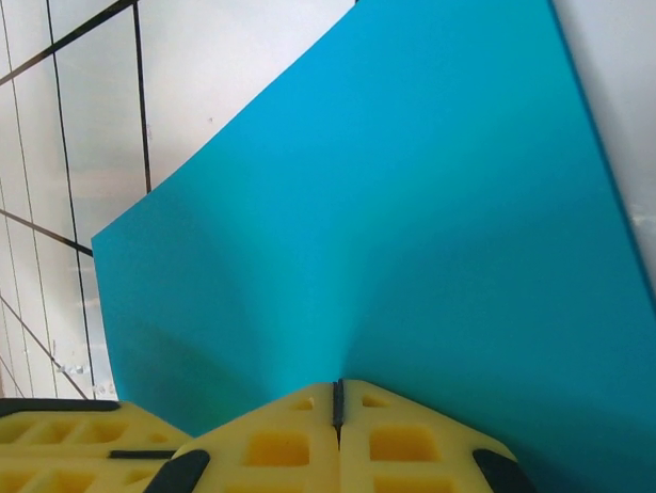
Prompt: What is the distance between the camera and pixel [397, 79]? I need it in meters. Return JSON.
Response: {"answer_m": 0.074}

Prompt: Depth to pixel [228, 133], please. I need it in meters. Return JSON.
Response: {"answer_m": 0.112}

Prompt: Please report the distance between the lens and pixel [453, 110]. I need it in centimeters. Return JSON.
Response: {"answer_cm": 6.7}

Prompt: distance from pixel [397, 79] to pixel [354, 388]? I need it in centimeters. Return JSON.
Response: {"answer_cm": 5.9}

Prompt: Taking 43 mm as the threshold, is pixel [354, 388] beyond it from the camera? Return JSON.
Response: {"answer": true}

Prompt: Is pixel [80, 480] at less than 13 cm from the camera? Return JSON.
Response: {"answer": true}

